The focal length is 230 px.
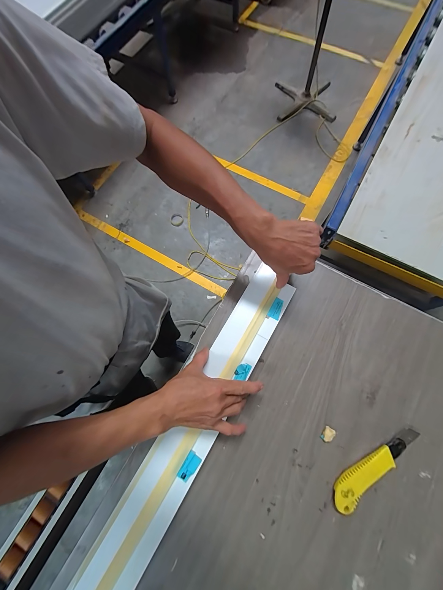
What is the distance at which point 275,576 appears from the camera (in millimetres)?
339

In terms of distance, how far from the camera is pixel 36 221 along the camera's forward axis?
0.208 meters

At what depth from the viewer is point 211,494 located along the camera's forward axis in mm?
372

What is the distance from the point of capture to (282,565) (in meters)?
0.342

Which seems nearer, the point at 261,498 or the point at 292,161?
the point at 261,498

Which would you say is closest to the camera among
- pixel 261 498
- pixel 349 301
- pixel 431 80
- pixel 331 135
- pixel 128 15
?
pixel 261 498

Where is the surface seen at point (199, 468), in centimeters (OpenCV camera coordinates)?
(-3.5, 27.7, 36.7)

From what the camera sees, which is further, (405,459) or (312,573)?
(405,459)

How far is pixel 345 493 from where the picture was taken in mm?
352

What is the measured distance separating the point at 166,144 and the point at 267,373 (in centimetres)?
39.8

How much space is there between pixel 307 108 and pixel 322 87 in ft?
0.841

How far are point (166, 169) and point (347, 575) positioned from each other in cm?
64.8

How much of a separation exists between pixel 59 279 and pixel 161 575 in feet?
1.487

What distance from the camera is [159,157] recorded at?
321mm

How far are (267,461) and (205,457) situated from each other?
0.104 metres

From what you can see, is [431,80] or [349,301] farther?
[431,80]

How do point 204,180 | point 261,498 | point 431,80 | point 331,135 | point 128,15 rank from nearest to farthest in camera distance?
point 204,180, point 261,498, point 431,80, point 128,15, point 331,135

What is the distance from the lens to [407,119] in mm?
966

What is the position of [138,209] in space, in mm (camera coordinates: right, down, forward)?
(-574, -593, 1599)

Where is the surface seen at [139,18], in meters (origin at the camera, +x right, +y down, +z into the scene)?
(-0.503, -1.694, 1.407)

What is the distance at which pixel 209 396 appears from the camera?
327mm

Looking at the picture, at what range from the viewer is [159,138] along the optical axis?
1.035 ft

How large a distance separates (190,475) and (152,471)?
6.8 cm
